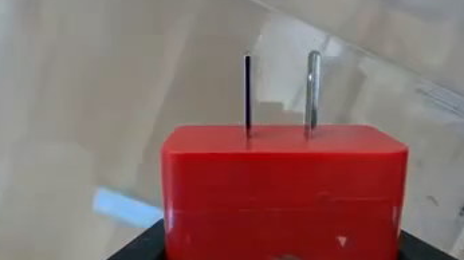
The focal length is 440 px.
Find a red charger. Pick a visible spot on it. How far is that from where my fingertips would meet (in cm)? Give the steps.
Where the fingertips would meet: at (271, 248), depth ≈ 11.0 cm
Red charger: at (283, 193), depth ≈ 7.9 cm
Forward = object depth − fingertip depth = 7.9 − 11.0 = -3.1 cm
Right of the fingertips ≈ -0.1 cm
Down from the fingertips ≈ -1.5 cm
Total distance = √(forward² + right² + down²) = √((-3.1)² + (-0.1)² + (-1.5)²) = 3.4 cm
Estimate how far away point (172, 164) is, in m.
0.079
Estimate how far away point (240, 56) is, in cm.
15.5
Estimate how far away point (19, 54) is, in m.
0.152
